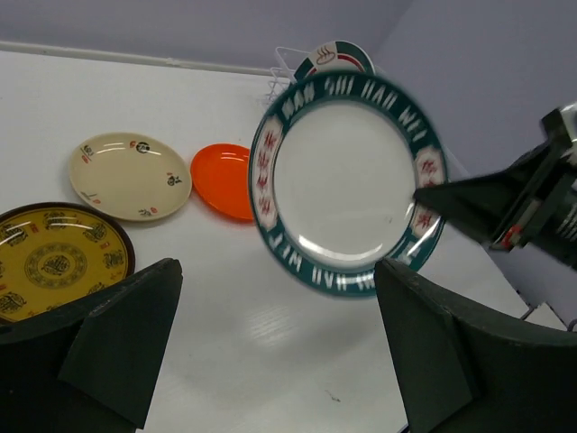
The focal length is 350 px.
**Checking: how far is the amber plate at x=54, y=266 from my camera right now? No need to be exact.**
Around 37 cm.

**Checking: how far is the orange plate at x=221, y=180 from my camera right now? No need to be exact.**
Around 55 cm.

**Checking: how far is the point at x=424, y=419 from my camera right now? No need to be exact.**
Around 9 cm.

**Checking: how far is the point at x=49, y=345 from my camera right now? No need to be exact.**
Around 7 cm.

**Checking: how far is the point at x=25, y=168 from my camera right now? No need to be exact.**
Around 42 cm.

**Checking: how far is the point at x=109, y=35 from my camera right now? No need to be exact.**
Around 61 cm.

